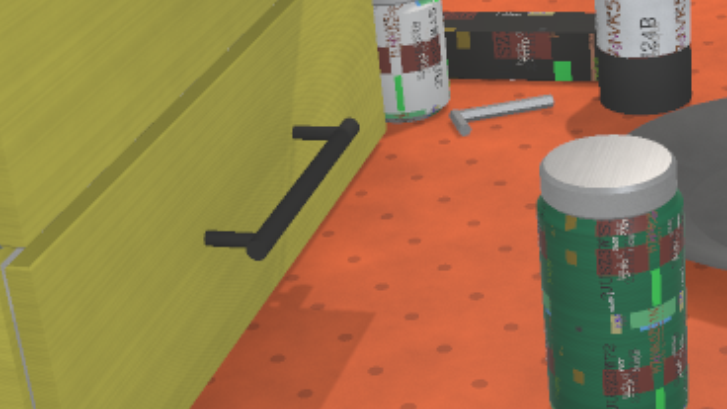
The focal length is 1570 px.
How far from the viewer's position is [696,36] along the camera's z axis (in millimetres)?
1147

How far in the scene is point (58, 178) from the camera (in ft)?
2.057

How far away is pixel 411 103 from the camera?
105.1 cm

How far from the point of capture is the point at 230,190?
79.4 centimetres

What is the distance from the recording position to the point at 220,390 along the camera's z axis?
30.89 inches

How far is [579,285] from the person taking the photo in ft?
2.224
